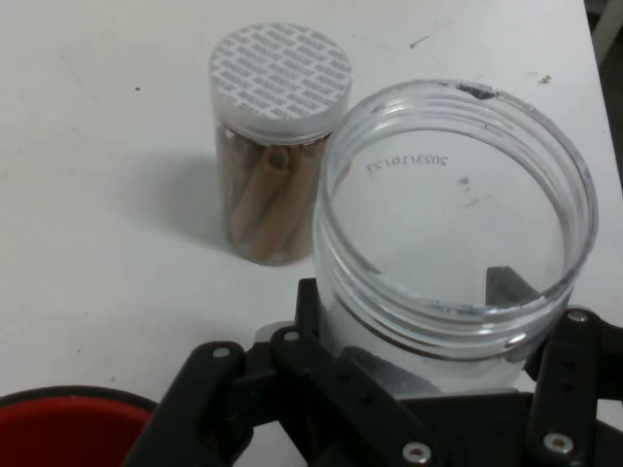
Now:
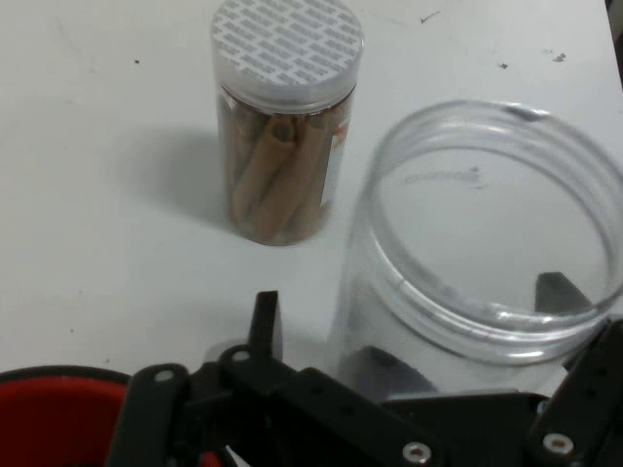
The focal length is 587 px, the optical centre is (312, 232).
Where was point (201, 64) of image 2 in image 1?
[199, 91]
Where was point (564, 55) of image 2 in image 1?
[549, 77]
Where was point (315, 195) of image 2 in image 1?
[310, 218]
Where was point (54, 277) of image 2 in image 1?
[61, 299]
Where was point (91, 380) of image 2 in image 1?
[99, 400]
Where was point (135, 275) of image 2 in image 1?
[138, 296]
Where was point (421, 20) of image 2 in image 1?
[411, 45]
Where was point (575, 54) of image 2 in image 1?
[560, 75]
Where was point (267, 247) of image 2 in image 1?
[264, 267]
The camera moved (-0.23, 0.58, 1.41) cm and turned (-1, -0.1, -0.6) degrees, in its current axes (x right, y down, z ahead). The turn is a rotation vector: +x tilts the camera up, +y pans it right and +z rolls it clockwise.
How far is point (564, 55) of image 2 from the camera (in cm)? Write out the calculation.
Match in image 1: (549, 77)
Lens distortion: small
Without the rotation = (549, 77) rotated by (1, 0.1, 0.6) degrees = (553, 68)
Disparity in y = 68 - 55 = 13 px
Pixels from centre = 68 - 232 = -164 px
Depth = (focal length · move down - pixels from centre · move ahead) / disparity = (587 · 0.58 - (-164) · 1.41) / 13 = (340.46 - (-231.24)) / 13 = 571.7 / 13 = 44.0 cm
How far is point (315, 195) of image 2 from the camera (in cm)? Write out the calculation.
Match in image 1: (310, 218)
Lens distortion: small
Without the rotation = (310, 218) rotated by (1, 0.1, 0.6) degrees = (311, 208)
Disparity in y = 208 - 195 = 13 px
Pixels from centre = 208 - 232 = -24 px
Depth = (focal length · move down - pixels from centre · move ahead) / disparity = (587 · 0.58 - (-24) · 1.41) / 13 = (340.46 - (-33.84)) / 13 = 374.3 / 13 = 28.8 cm
